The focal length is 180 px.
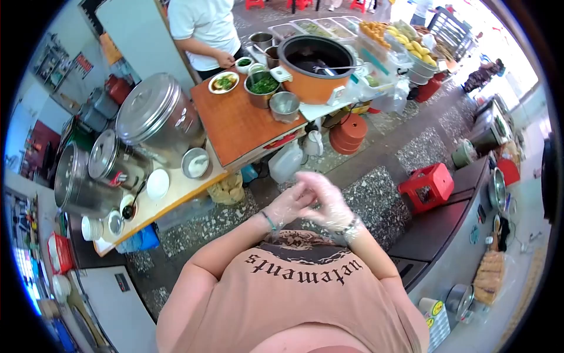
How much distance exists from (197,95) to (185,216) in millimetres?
981

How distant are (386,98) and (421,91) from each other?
1.50 meters

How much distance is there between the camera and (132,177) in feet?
2.66

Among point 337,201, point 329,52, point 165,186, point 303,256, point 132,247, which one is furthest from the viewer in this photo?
point 132,247

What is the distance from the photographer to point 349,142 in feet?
4.53

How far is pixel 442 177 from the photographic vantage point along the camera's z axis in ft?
3.54

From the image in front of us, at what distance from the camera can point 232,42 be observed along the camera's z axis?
0.90 metres

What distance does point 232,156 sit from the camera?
80.9 centimetres

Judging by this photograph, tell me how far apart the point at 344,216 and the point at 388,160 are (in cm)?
160.8

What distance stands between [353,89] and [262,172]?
3.222 feet

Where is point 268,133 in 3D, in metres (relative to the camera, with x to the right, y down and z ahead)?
(-0.059, -0.215, 0.824)

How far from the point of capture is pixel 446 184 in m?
1.04

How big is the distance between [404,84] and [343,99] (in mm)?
547

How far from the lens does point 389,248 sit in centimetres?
134.5

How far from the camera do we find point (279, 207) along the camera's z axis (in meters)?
0.36

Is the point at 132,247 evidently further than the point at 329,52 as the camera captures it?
Yes

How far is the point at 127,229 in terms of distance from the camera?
0.78m

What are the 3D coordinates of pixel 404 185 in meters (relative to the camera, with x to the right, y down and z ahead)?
(1.207, 0.062, 1.479)

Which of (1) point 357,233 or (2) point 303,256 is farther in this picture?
(1) point 357,233

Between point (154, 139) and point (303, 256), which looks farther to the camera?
point (154, 139)

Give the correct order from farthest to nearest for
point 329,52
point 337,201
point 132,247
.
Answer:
point 132,247 → point 329,52 → point 337,201

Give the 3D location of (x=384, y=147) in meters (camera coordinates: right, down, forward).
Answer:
(1.065, -0.332, 1.635)

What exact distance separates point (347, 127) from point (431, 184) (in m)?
0.94
